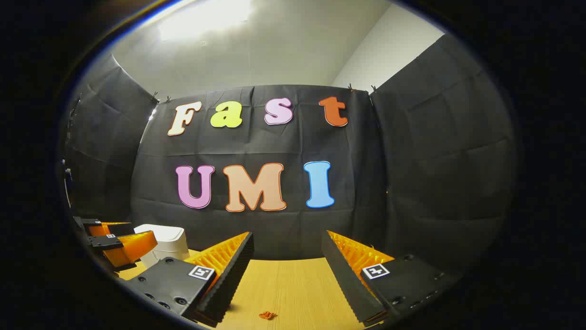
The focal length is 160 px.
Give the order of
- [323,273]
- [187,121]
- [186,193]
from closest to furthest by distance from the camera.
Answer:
[323,273]
[186,193]
[187,121]

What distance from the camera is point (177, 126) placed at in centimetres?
94.0

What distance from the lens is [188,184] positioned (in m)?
0.816

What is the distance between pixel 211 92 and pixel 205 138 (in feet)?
1.844

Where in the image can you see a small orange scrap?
(267,315)

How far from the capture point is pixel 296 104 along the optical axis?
1044mm

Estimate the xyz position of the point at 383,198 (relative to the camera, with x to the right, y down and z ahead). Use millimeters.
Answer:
(570, 221, 852)

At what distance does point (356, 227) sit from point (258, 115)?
1.003 meters

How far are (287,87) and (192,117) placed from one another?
0.786 metres

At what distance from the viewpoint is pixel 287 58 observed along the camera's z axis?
173.2 cm

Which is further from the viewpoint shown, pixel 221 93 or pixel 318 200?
pixel 221 93

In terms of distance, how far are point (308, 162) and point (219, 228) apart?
2.196 feet

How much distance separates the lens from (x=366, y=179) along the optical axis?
879 mm

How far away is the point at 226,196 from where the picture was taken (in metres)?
0.810

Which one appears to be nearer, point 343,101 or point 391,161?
point 391,161

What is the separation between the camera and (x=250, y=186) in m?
0.832

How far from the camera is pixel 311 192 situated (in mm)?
835

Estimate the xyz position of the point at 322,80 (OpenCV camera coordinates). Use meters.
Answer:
(0.500, -1.592, 2.238)
